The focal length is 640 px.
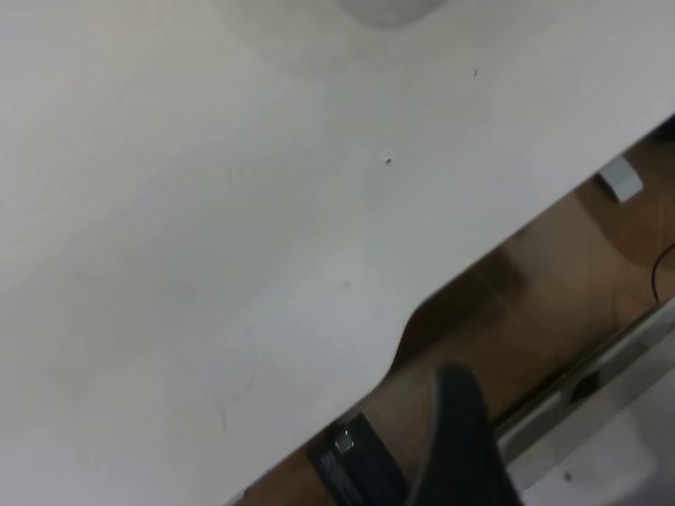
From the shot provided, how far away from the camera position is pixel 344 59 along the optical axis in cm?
45.1

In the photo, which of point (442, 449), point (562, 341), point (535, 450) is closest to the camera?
point (442, 449)

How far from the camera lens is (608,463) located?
0.647m

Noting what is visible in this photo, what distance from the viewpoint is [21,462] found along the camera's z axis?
1.254ft

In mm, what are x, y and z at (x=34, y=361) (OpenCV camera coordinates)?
(-189, 61, 397)

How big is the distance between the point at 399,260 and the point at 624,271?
956 millimetres

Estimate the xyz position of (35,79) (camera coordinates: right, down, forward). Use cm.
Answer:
(-20.9, -12.3, 44.1)

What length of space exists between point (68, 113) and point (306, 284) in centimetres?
19.8

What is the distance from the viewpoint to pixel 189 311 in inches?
15.97

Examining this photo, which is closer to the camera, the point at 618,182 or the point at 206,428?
the point at 206,428

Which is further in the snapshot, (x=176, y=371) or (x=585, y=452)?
(x=585, y=452)

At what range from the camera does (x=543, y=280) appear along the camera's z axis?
1220 mm

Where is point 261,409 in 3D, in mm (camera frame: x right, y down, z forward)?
(-50, 90, 391)

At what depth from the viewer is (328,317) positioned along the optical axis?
40.5 centimetres

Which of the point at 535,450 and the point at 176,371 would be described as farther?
the point at 535,450

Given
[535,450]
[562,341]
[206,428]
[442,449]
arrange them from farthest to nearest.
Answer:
[562,341]
[535,450]
[206,428]
[442,449]

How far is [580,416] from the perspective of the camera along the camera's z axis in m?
0.657

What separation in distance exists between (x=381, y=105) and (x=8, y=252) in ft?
0.852

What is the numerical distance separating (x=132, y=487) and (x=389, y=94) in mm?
299

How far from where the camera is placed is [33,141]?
43.1cm

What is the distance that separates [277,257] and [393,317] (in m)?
0.084

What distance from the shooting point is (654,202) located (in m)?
1.264

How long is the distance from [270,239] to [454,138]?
0.141 metres
